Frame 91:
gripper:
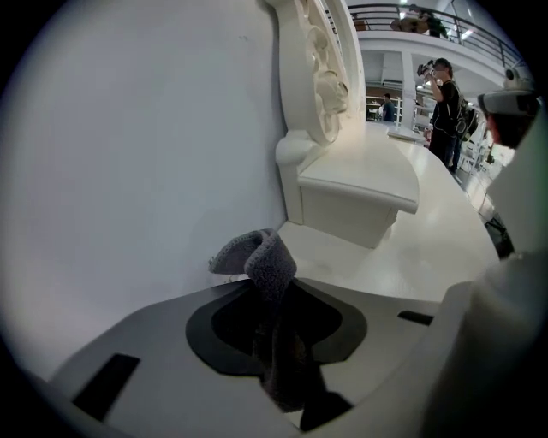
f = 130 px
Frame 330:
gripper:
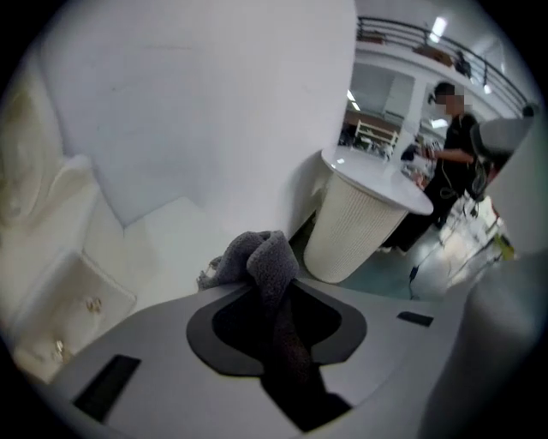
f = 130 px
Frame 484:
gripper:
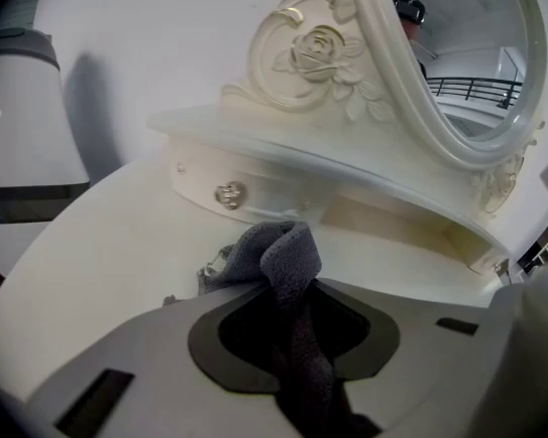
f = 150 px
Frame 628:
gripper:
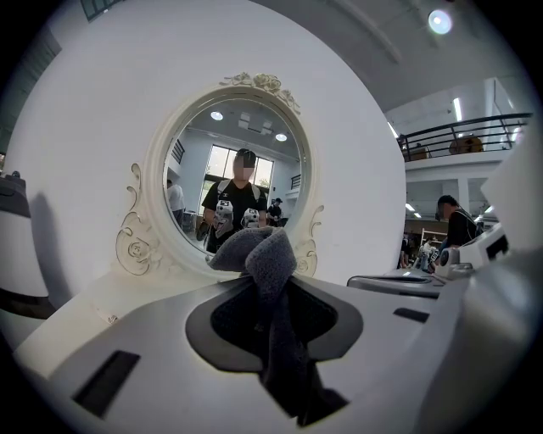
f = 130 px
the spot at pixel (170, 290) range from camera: 26.7 centimeters
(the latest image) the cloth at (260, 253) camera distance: 9.6 centimeters
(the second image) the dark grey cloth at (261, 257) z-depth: 8.5 centimeters
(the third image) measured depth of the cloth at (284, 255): 9.0 centimeters
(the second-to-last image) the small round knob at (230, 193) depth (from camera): 12.5 centimeters
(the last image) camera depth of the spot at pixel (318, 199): 44.0 centimeters
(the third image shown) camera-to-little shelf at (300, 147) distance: 9.7 centimeters
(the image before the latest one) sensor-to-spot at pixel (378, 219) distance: 21.6 centimeters
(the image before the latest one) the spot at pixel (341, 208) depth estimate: 21.3 centimeters
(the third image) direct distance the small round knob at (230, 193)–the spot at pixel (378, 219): 22.6 centimeters
